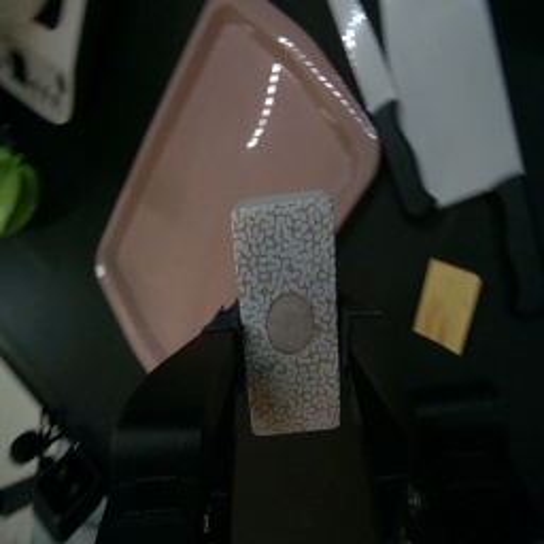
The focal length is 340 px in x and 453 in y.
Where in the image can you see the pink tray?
[222, 162]

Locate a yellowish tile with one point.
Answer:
(447, 304)

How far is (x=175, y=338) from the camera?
0.303 m

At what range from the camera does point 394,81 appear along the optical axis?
215mm

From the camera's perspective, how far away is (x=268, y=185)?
25.5 centimetres

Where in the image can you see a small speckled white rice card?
[287,266]
